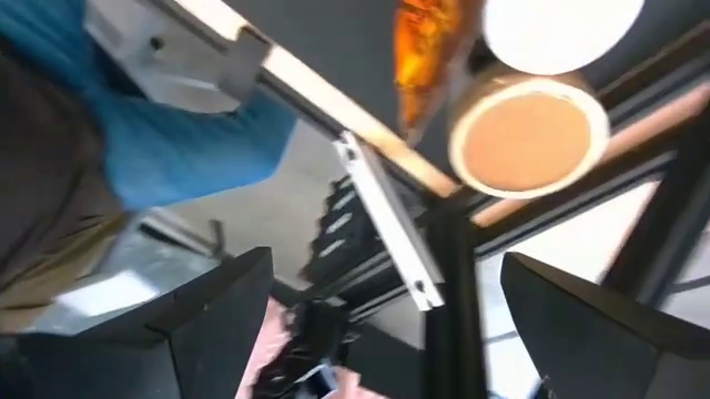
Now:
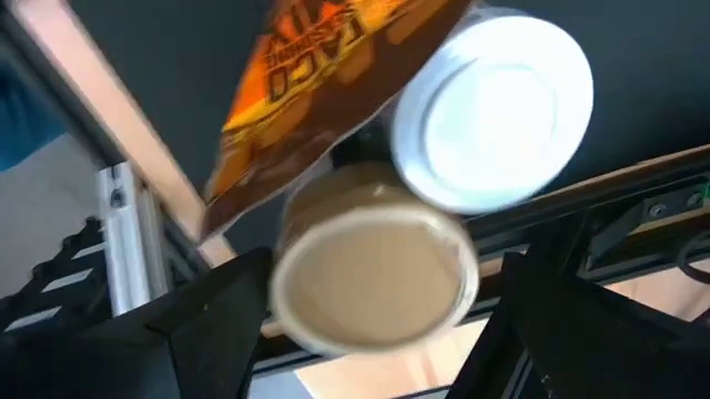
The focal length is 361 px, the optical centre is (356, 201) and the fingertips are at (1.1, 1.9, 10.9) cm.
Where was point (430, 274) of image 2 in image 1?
[558, 121]
